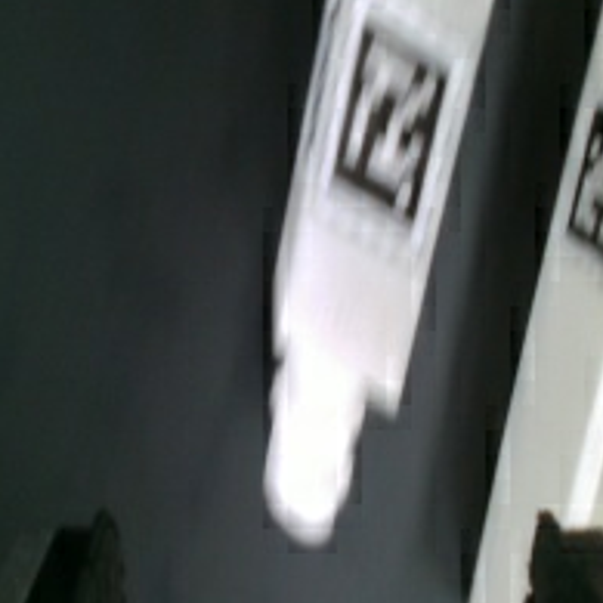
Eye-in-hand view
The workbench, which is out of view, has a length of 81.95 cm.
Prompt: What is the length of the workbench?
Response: The workbench is 81.95 cm long.

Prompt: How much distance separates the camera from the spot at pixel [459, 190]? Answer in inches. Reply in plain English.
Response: The scene depth at the spot at pixel [459, 190] is 5.4 in.

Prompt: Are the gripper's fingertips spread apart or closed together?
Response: The fingertips are spread apart.

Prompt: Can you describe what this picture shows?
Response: Two long white pieces with square black-and-white markers lie on a dark surface, one of them ending in a narrower rounded tip, with dark gripper fingertips at the bottom corners.

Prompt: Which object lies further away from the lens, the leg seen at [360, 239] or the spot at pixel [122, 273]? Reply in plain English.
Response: Comparing the spot at pixel [122, 273] and the leg seen at [360, 239], the more distant object is the spot at pixel [122, 273].

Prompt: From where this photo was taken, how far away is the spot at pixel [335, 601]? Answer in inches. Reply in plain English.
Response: Measured from the camera, the spot at pixel [335, 601] is 6.1 in away.

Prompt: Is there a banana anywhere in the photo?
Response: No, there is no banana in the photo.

